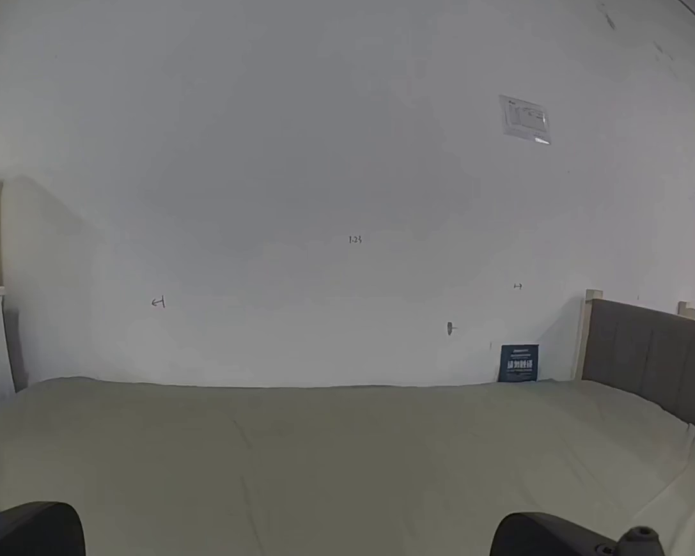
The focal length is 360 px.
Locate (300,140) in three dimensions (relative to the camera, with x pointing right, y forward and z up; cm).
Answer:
(-14.0, 112.9, 44.8)

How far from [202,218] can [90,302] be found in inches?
19.59

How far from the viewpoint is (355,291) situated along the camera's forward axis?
1.163m

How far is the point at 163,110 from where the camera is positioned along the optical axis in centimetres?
105.8

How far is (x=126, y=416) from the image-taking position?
29.06 inches

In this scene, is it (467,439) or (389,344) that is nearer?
(467,439)

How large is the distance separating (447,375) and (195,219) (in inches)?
39.22

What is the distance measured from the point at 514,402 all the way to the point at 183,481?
91.3 cm

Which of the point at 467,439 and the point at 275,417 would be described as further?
the point at 275,417

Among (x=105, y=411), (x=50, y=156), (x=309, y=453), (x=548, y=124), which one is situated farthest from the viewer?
(x=548, y=124)

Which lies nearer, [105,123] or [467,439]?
[467,439]

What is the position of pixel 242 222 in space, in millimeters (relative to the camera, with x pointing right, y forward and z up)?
(-324, 1109, 181)

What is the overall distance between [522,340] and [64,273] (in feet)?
5.522

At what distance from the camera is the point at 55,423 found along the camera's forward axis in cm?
62.9

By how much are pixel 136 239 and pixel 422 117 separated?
3.425ft

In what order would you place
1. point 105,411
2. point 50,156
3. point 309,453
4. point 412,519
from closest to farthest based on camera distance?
point 412,519 < point 309,453 < point 105,411 < point 50,156

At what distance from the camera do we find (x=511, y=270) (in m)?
1.244

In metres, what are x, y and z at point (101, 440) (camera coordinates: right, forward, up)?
(-0.528, 0.600, -0.336)

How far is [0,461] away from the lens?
424 mm

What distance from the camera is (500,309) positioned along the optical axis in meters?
1.241

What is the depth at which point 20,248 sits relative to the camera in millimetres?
982

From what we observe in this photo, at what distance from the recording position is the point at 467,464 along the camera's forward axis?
0.627 m

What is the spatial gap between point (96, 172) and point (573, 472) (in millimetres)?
1581
